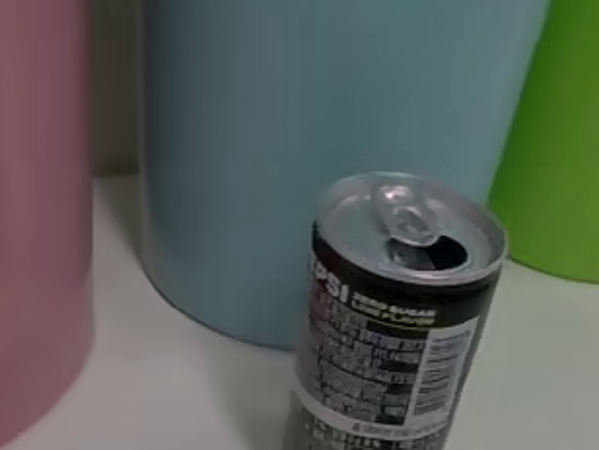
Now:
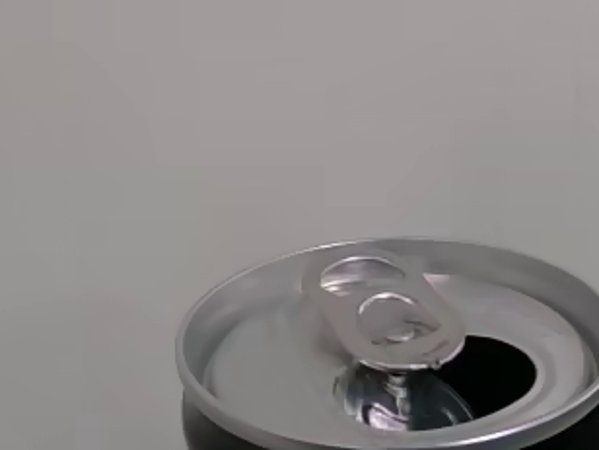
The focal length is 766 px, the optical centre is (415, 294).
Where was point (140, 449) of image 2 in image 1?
out of view
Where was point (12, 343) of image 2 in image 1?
out of view
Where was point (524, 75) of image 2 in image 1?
out of view
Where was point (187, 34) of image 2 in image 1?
out of view
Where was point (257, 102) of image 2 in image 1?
out of view
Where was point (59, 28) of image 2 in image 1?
out of view
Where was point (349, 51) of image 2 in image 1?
out of view
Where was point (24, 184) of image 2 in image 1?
out of view
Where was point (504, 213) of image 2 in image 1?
out of view
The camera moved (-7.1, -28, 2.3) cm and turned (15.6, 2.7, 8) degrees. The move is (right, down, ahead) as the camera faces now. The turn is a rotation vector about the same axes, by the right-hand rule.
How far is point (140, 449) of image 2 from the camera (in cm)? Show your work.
Match in image 1: out of view, so can't triangulate
Depth ≈ 24.1 cm
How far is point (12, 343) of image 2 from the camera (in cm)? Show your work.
Match in image 1: out of view, so can't triangulate
Depth ≈ 20.8 cm
